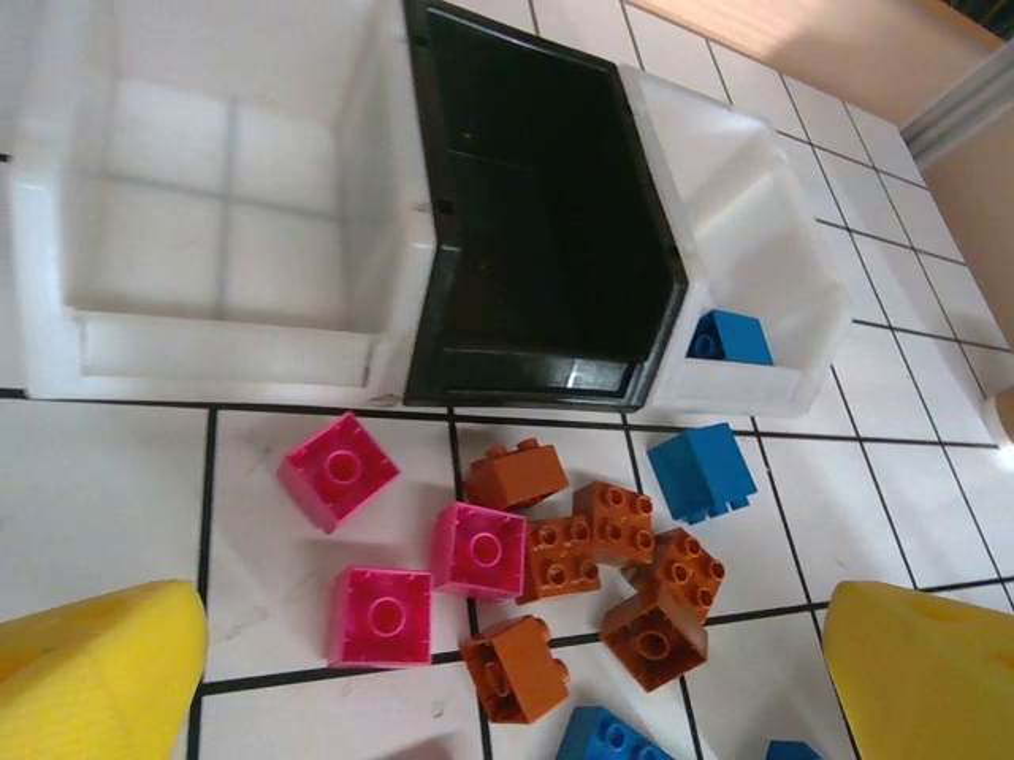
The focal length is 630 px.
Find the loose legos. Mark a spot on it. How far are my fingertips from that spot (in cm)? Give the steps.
Where the fingertips would meet: at (513, 611), depth ≈ 9.4 cm
Loose legos: at (341, 469), depth ≈ 23.3 cm
Ahead = object depth - fingertip depth = 23.3 - 9.4 = 13.9 cm
Right of the fingertips ≈ -6.2 cm
Down from the fingertips ≈ -0.2 cm
Straight-line distance = √(ahead² + right² + down²) = √(13.9² + (-6.2)² + (-0.2)²) = 15.2 cm
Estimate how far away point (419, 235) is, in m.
0.22
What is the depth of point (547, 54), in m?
0.31
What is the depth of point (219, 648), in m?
0.21
